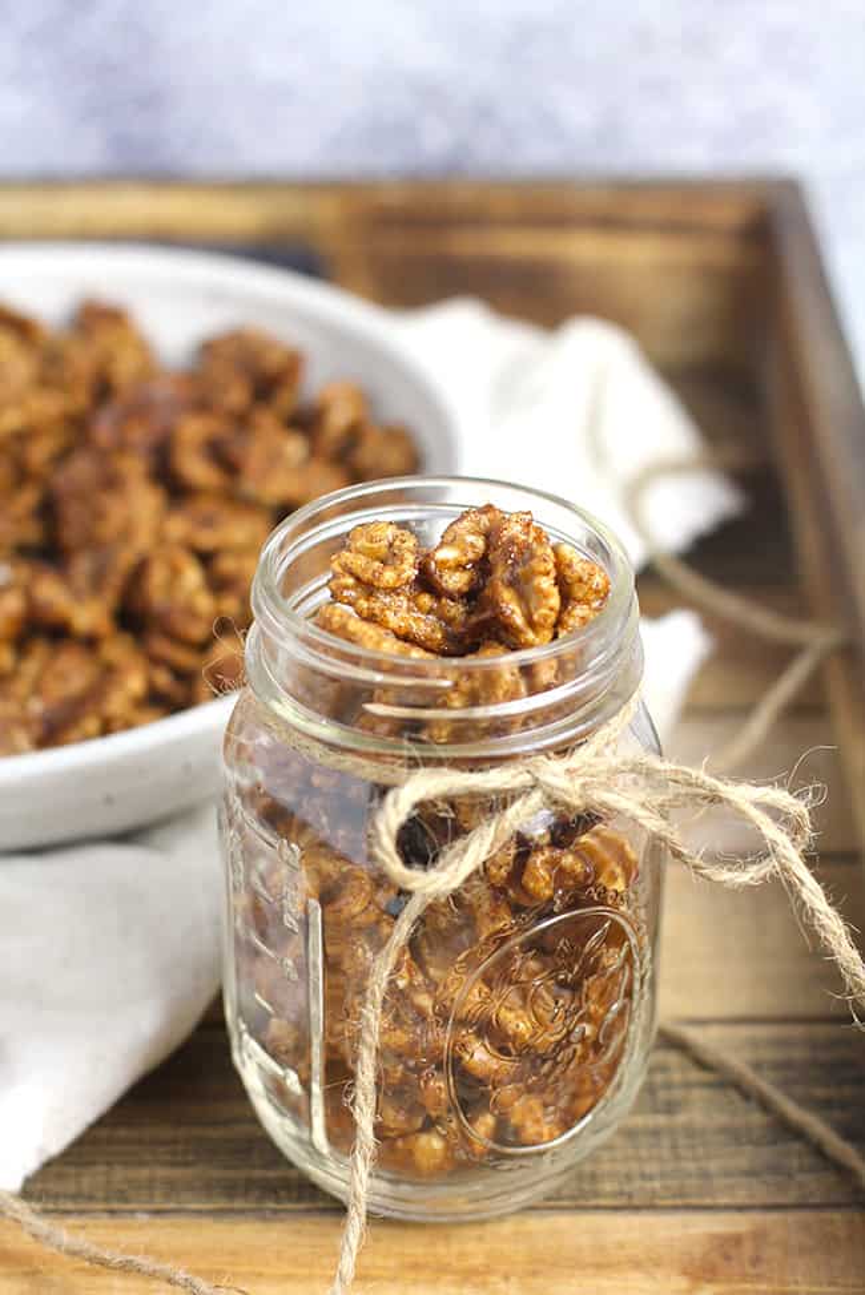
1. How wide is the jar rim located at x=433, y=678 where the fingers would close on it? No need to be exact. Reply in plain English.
The width of the jar rim located at x=433, y=678 is 0.07 meters.
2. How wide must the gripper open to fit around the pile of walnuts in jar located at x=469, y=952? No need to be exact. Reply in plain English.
In reality, the pile of walnuts in jar located at x=469, y=952 is 0.07 meters wide.
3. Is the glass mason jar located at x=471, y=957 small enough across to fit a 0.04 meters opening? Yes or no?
No
